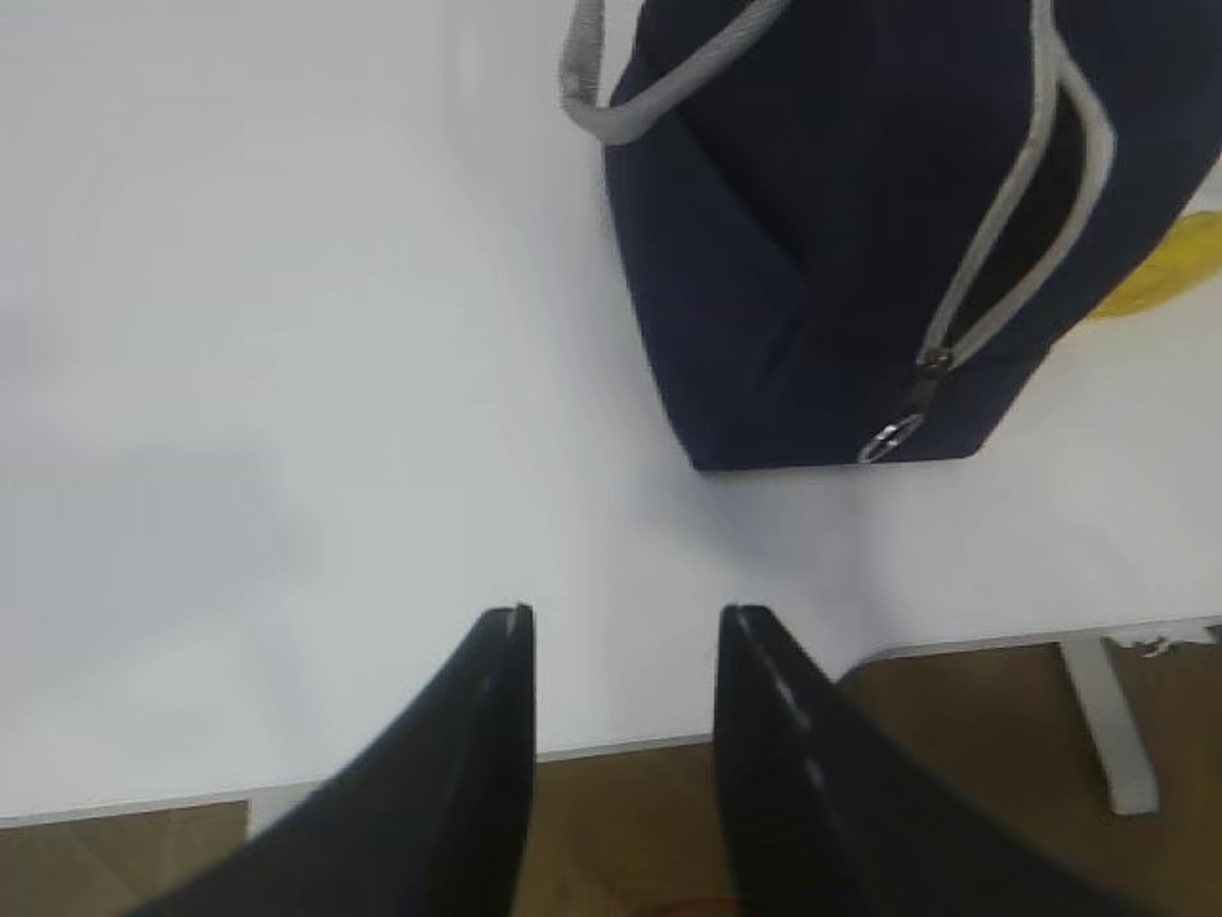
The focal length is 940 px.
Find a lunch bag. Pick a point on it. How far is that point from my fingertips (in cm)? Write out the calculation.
Where the fingertips would meet: pixel (628, 674), depth ≈ 12.0 cm
Lunch bag: pixel (877, 211), depth ≈ 29.9 cm
Forward = object depth − fingertip depth = 29.9 − 12.0 = 17.9 cm
Right of the fingertips ≈ 8.2 cm
Down from the fingertips ≈ -10.0 cm
Distance = √(forward² + right² + down²) = √(17.9² + 8.2² + (-10.0)²) = 22.1 cm
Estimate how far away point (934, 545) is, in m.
0.417
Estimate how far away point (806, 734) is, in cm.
8.6
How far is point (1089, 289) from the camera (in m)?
0.330
